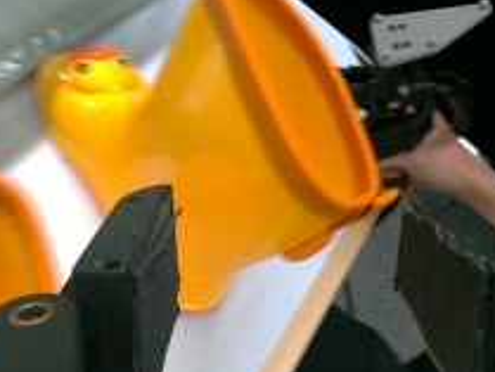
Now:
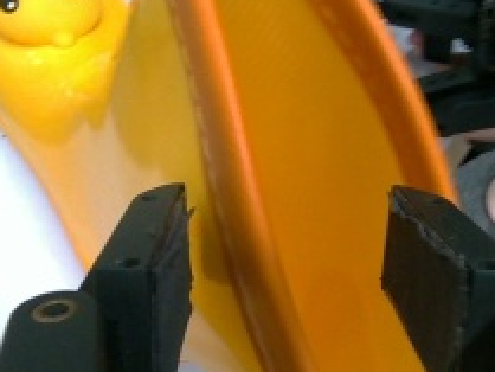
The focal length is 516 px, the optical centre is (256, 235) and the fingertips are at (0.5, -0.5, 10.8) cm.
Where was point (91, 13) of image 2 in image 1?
[131, 77]
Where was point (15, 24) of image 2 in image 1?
[87, 80]
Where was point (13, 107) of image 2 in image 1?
[76, 136]
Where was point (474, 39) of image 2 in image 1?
[371, 99]
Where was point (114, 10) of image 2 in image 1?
[142, 82]
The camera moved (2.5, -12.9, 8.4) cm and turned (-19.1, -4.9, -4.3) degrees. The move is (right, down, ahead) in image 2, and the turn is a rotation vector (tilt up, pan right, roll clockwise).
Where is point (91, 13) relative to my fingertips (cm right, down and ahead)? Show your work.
Same point in image 1: (131, 77)
Lens distortion: small
Corrected for the turn = (131, 77) rotated by (19.1, 4.9, 4.3) degrees = (180, -146)
Parallax in y = -146 − 13 = -159 px
Pixels from centre = -146 − 235 = -381 px
Depth = (focal length × move down − pixels from centre × move ahead) / parallax = (516 × (-12.9) − (-381) × 8.4) / (-159) = (-6656.4 − (-3200.4)) / (-159) = -3456 / (-159) = 21.7 cm
Right of the camera = (x − centre x) × depth / focal length = (91 − 256) × 21.7 / 516 = -6.9 cm
Down from the camera = (y − centre y) × depth / focal length = (13 − 235) × 21.7 / 516 = -9.3 cm
From the fingertips = (right, down, depth) − fingertips = (-6.9, -9.3, 21.7) − (0.5, -0.5, 10.8) = (-7.4, -8.8, 10.9) cm
Between the fingers? no
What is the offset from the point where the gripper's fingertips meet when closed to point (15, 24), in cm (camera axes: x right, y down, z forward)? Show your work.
Same point in image 1: (87, 80)
Lens distortion: small
Corrected for the turn = (87, 80) rotated by (19.1, 4.9, 4.3) degrees = (130, -144)
Parallax in y = -144 − 24 = -168 px
Pixels from centre = -144 − 235 = -379 px
Depth = (focal length × move down − pixels from centre × move ahead) / parallax = (516 × (-12.9) − (-379) × 8.4) / (-168) = (-6656.4 − (-3183.6)) / (-168) = -3472.8 / (-168) = 20.7 cm
Right of the camera = (x − centre x) × depth / focal length = (15 − 256) × 20.7 / 516 = -9.7 cm
Down from the camera = (y − centre y) × depth / focal length = (24 − 235) × 20.7 / 516 = -8.5 cm
From the fingertips = (right, down, depth) − fingertips = (-9.7, -8.5, 20.7) − (0.5, -0.5, 10.8) = (-10.2, -8.0, 9.9) cm
Between the fingers? no
